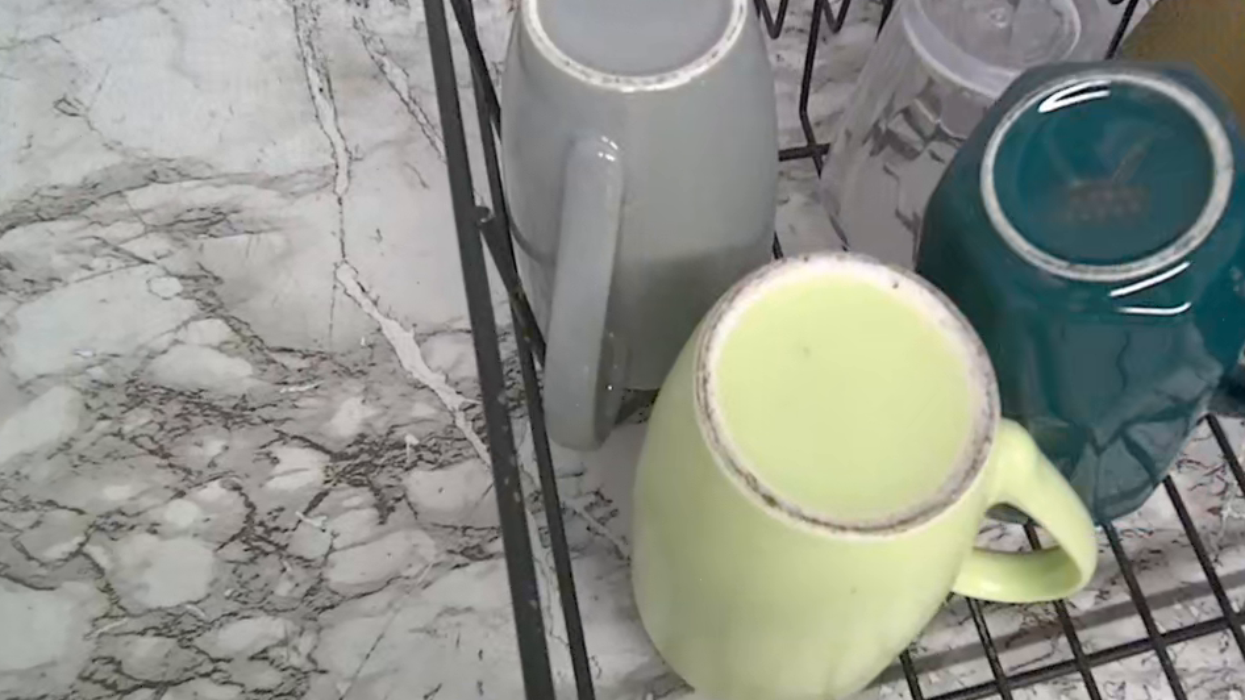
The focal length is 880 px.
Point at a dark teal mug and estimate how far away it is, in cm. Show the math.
Position in the image: (1110, 249)
Edges: (991, 111), (1221, 384)
Size in pixels = sqrt((1221 - 991)**2 + (384 - 111)**2) = 357 px
True size ~ 7.4 cm
Distance from the camera = focal length * true size / size in pixels = 880 * 7.4 / 357 = 18.2 cm
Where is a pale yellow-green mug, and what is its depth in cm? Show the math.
Position in the image: (828, 458)
Edges: (737, 285), (902, 648)
Size in pixels = sqrt((902 - 737)**2 + (648 - 285)**2) = 399 px
True size ~ 7.6 cm
Distance from the camera = focal length * true size / size in pixels = 880 * 7.6 / 399 = 16.8 cm
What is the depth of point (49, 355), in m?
0.29
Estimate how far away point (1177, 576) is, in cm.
29.0
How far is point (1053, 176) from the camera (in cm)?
18.8
